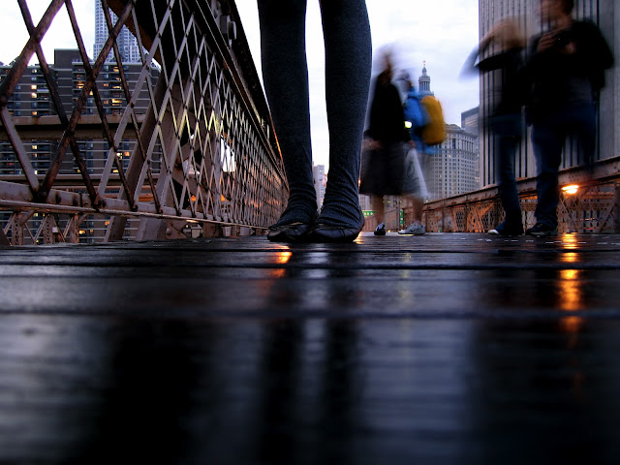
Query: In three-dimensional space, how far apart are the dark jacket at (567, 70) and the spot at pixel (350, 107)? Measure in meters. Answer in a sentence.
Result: The straight-line distance between the dark jacket at (567, 70) and the spot at pixel (350, 107) is 2.31 metres.
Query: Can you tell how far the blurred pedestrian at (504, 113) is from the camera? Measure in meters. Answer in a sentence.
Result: From the lens, the blurred pedestrian at (504, 113) is about 4.58 metres away.
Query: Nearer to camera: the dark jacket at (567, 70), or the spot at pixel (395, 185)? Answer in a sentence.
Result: In this photo, of the dark jacket at (567, 70) and the spot at pixel (395, 185), the one closer to the camera is the dark jacket at (567, 70).
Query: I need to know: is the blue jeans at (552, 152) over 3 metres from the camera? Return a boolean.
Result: True
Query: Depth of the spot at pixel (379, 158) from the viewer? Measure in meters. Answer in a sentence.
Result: The distance from the camera to the spot at pixel (379, 158) is 5.68 metres.
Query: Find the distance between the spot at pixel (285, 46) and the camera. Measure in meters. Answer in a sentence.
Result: From the look of it, the spot at pixel (285, 46) is 2.73 metres from the camera.
